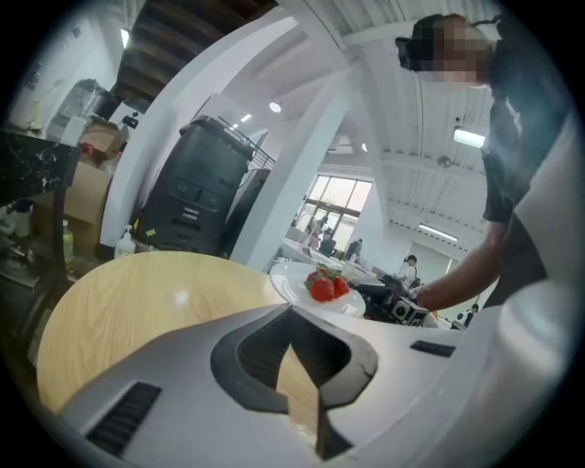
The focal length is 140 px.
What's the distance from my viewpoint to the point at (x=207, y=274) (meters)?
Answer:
0.299 meters
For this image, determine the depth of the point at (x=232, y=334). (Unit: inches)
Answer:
2.3 inches
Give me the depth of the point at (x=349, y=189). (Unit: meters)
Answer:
5.277 meters
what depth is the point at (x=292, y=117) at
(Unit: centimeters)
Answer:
468.6 centimeters
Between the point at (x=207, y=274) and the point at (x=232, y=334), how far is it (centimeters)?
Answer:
30.4 centimeters
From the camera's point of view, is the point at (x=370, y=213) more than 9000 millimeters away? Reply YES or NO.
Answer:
NO
